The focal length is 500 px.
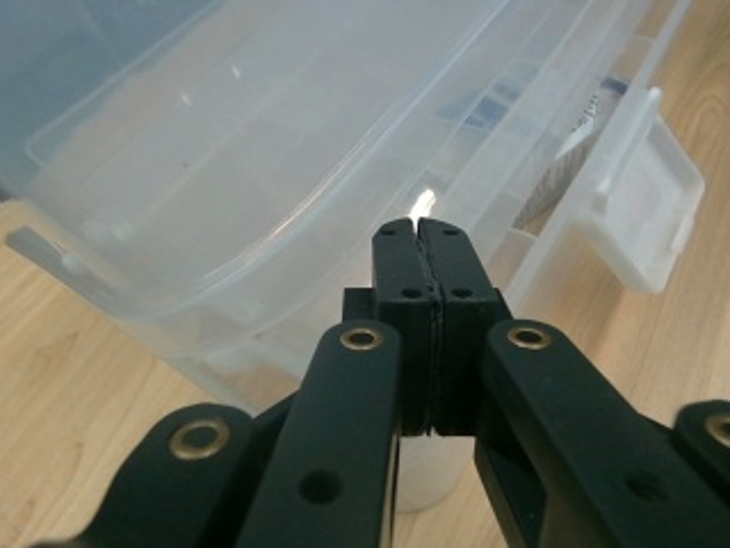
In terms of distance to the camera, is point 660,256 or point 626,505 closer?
point 626,505

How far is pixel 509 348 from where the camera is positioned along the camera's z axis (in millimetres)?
74

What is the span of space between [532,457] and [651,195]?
17.9 cm

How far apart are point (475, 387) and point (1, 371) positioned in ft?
1.105

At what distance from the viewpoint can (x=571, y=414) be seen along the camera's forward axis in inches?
2.34

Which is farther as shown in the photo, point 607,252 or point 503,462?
point 607,252

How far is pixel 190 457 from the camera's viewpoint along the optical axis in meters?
0.057

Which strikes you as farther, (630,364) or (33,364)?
(33,364)

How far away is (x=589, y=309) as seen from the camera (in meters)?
0.253

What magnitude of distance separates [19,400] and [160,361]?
90mm

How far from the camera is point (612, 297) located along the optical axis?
0.253m

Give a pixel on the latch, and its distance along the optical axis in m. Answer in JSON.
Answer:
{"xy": [646, 206], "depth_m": 0.199}

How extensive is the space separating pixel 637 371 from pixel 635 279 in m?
0.059

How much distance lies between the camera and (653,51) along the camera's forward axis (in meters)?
0.214

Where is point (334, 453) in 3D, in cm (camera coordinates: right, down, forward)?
(-0.3, 2.0, 5.6)

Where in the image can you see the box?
[240,172]

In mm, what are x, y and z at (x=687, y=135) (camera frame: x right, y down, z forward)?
(204, -87, 304)

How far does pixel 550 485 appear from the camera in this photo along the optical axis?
0.185 ft

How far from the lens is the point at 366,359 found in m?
0.074
